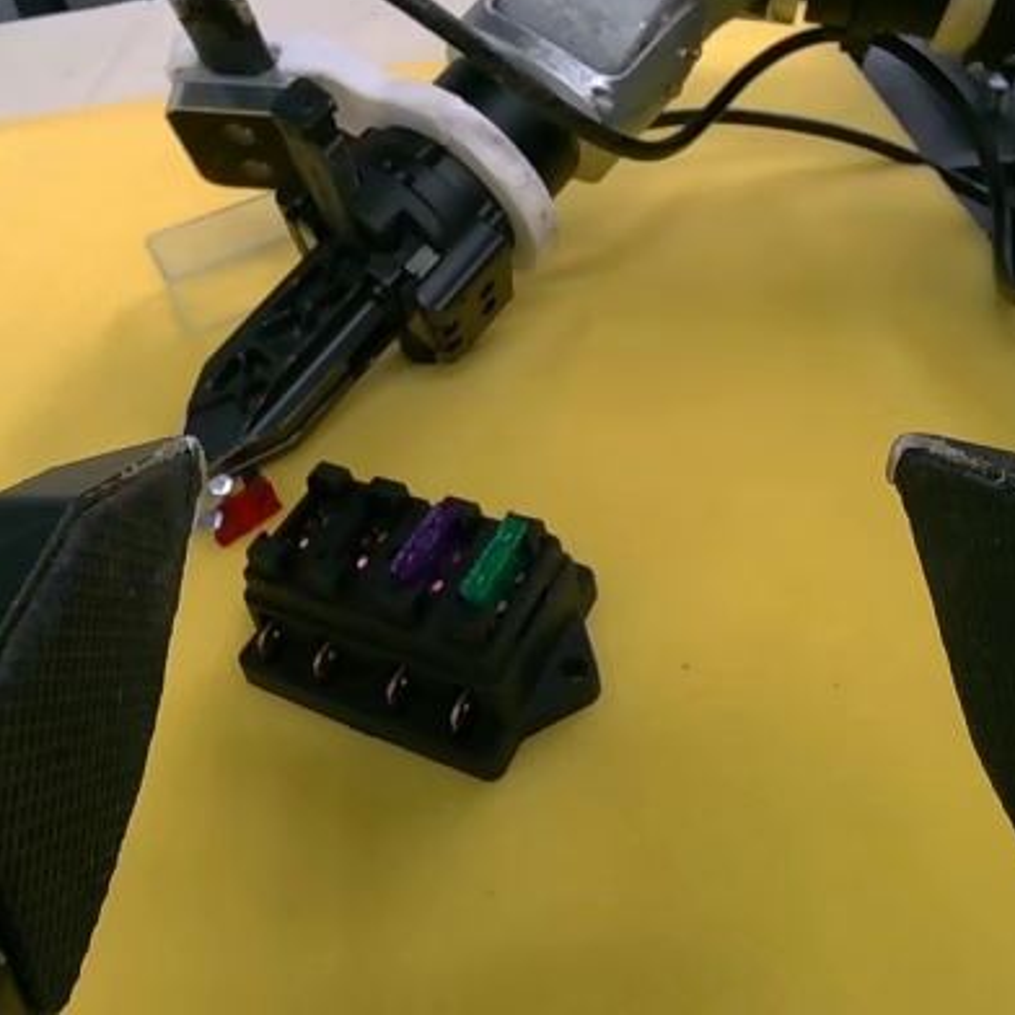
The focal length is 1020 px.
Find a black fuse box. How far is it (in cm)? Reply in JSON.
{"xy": [415, 620], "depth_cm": 19.4}
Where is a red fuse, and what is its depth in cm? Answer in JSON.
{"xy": [249, 508], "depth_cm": 26.0}
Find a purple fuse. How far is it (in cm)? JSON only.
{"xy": [433, 534], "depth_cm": 20.1}
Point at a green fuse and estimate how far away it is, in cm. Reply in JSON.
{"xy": [490, 576], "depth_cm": 18.8}
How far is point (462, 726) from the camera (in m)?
0.193
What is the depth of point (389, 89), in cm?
27.0
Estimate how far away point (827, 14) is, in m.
0.288
